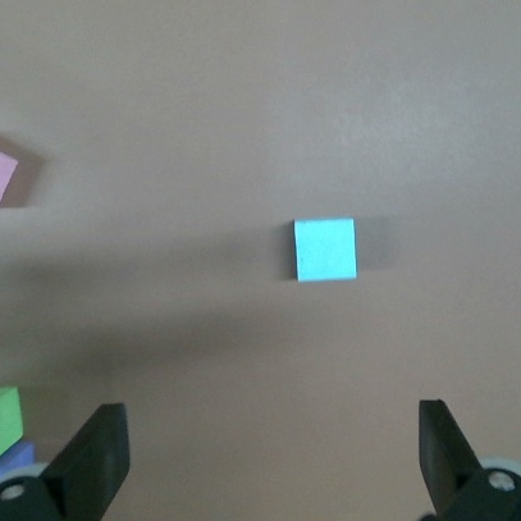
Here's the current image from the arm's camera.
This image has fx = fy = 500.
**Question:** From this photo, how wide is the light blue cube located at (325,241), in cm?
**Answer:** Around 6.0 centimeters.

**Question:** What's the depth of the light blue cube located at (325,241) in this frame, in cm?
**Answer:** Around 49.1 centimeters.

